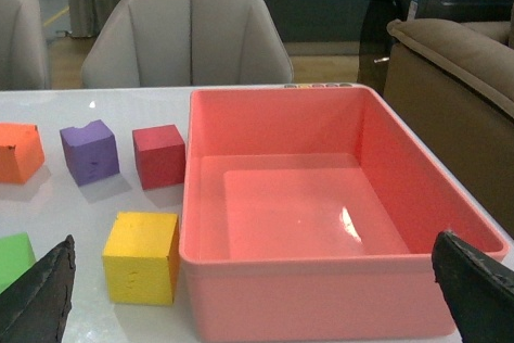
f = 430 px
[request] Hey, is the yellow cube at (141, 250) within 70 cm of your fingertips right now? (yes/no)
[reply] yes
